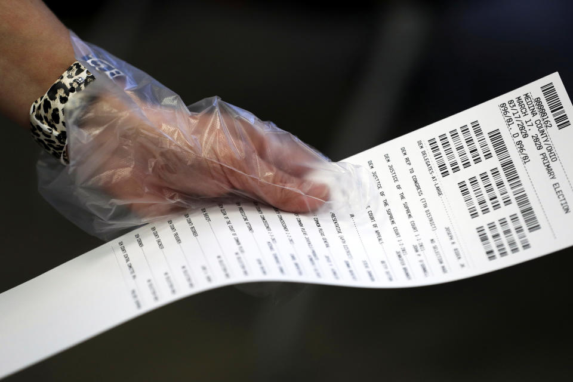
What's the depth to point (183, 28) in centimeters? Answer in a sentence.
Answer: The range from the camera to point (183, 28) is 66.0 cm.
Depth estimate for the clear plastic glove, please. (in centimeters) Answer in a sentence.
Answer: The clear plastic glove has a depth from the camera of 49.7 cm.
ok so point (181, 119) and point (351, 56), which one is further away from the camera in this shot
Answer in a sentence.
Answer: Of point (181, 119) and point (351, 56), the one farther from the camera is point (351, 56).
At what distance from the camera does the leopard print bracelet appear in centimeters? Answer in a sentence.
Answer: The leopard print bracelet lies at roughly 49.8 cm from the camera.
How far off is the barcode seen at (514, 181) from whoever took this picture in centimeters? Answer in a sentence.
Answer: The distance from the camera to the barcode seen at (514, 181) is 49.3 cm.
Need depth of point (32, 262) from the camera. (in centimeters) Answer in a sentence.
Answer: From the lens, point (32, 262) is about 57.2 cm away.
